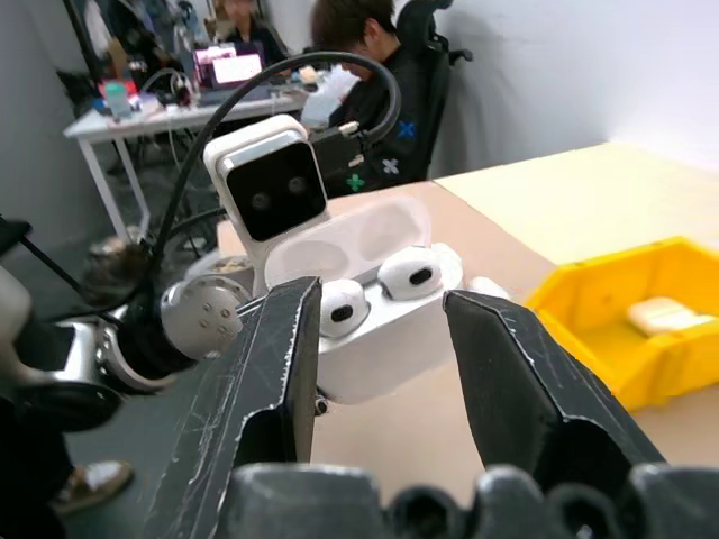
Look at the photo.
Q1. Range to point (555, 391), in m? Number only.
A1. 0.061

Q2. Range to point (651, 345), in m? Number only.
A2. 0.292

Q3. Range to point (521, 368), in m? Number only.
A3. 0.066

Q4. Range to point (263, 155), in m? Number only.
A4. 0.183

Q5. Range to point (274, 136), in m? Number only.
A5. 0.187

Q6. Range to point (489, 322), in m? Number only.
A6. 0.077

